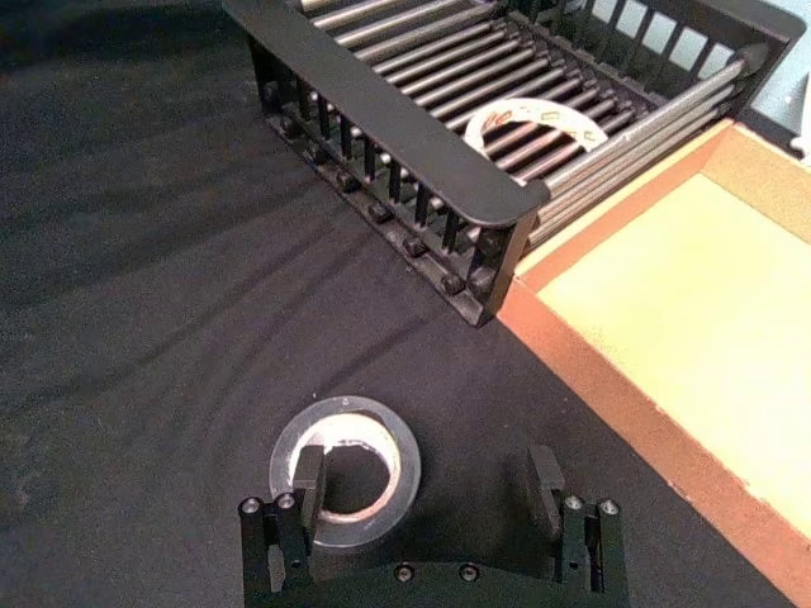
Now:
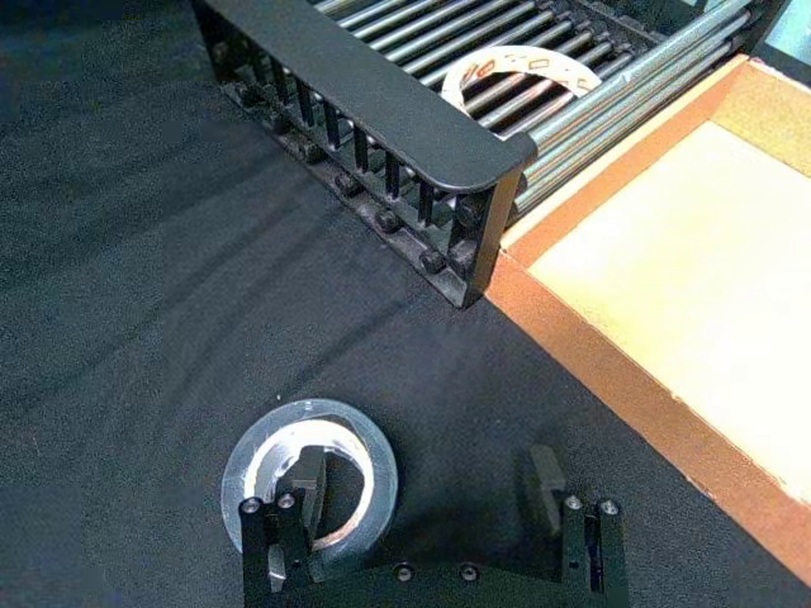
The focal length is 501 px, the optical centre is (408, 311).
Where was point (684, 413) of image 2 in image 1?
[667, 422]
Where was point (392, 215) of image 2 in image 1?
[418, 242]
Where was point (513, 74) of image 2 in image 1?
[527, 123]
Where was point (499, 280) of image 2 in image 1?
[511, 303]
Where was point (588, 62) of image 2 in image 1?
[594, 116]
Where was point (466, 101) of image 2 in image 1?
[486, 145]
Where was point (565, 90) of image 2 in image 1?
[573, 140]
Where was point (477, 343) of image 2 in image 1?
[489, 357]
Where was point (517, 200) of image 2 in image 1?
[531, 235]
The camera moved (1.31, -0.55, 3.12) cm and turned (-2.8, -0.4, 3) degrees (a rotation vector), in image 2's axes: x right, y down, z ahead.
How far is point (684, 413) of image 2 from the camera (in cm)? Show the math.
Match in image 1: (667, 422)
Lens distortion: small
With the camera's turn undone = (667, 422) rotated by (2.8, 0.4, -3) degrees = (674, 383)
Disparity in y = 383 - 413 = -30 px
Pixels from centre = 383 - 311 = 72 px
Depth = (focal length * move down - pixels from centre * move ahead) / disparity = (501 * (-0.55) - 72 * 3.12) / (-30) = (-275.55 - 224.64) / (-30) = -500.19 / (-30) = 16.7 cm
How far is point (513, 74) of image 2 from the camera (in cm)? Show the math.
Match in image 1: (527, 123)
Lens distortion: small
With the camera's turn undone = (527, 123) rotated by (2.8, 0.4, -3) degrees = (522, 88)
Disparity in y = 88 - 74 = 14 px
Pixels from centre = 88 - 311 = -223 px
Depth = (focal length * move down - pixels from centre * move ahead) / disparity = (501 * (-0.55) - (-223) * 3.12) / 14 = (-275.55 - (-695.76)) / 14 = 420.21 / 14 = 30.0 cm
